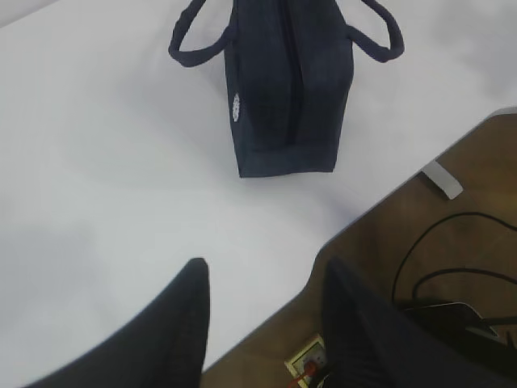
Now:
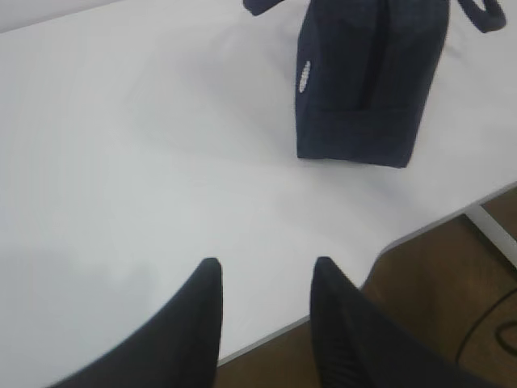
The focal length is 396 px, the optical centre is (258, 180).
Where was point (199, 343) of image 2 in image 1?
on the gripper
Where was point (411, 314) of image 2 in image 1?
[354, 245]
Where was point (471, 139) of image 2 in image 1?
[384, 133]
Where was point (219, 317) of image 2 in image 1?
on the gripper
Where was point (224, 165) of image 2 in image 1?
[173, 190]
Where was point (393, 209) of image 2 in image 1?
[325, 211]
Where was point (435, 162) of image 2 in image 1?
[355, 160]
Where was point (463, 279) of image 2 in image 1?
[394, 206]
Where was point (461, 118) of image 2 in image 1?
[375, 112]
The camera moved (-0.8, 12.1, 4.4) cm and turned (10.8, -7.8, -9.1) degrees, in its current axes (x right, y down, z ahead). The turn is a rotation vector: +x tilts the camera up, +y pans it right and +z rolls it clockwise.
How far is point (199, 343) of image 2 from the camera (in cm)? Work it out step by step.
Match in image 1: it moves with the camera, so can't triangulate
Estimated depth ≈ 8.3 cm
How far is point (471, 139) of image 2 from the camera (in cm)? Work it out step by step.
Match in image 1: (384, 133)
Lens distortion: small
Corrected for the turn = (384, 133) rotated by (-10.8, 7.8, 9.1) degrees = (447, 233)
Parallax in y = 233 − 139 = 94 px
Pixels from centre = 233 − 180 = 53 px
Depth = (focal length × move down − pixels from centre × move ahead) / parallax = (396 × 12.1 − 53 × 4.4) / 94 = (4791.6 − 233.2) / 94 = 4558.4 / 94 = 48.5 cm
